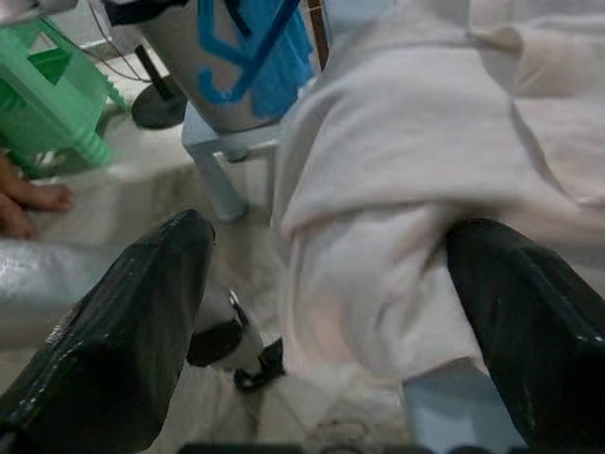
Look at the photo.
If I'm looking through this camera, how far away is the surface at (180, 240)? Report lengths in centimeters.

8.2 cm

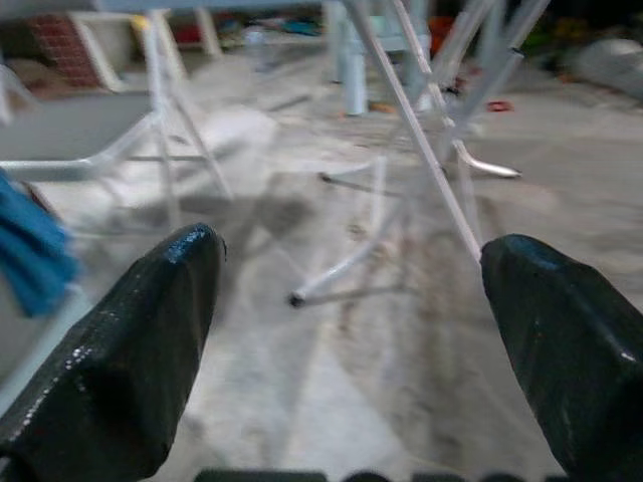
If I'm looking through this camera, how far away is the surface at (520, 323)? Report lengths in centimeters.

8.4 cm

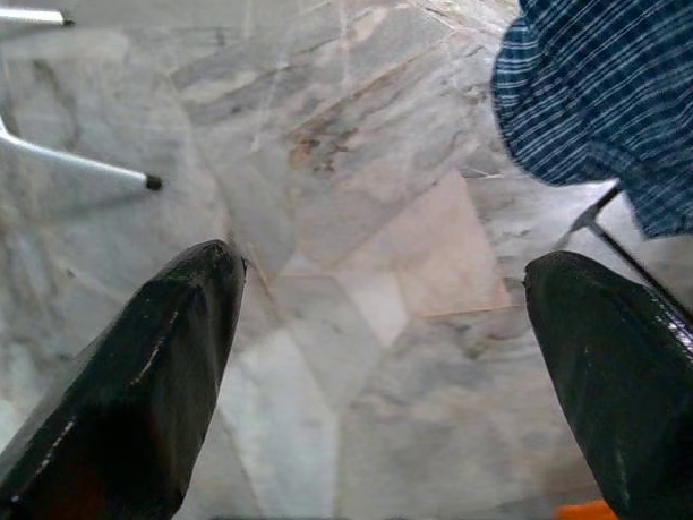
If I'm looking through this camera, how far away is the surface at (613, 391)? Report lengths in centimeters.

6.9 cm

